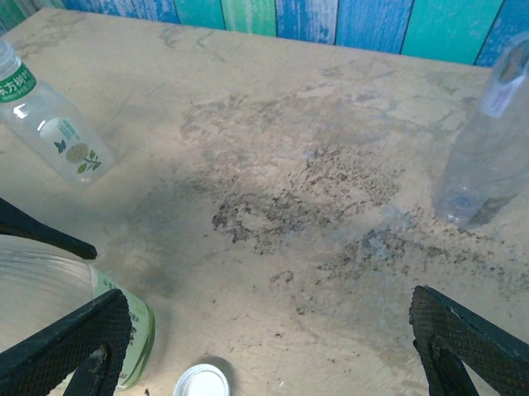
Prompt: Scanning the image from left to right, is the leaf-label bottle at pixel (54,124) passed before the blue-tinted bottle at pixel (483,140)?
Response: yes

Prompt: If a background remover erased everything farther away than the nearer of the cap at pixel (202,382) and the short bottle at pixel (50,306), would the cap at pixel (202,382) be erased?
Response: yes

Prompt: If the arm swaps the places of the blue-tinted bottle at pixel (483,140) and the cap at pixel (202,382), which way does the blue-tinted bottle at pixel (483,140) travel in the image, left or right?
Response: left

Prompt: In a left-right flipped copy of this image, is the cap at pixel (202,382) to the right or left of the gripper?
Response: right

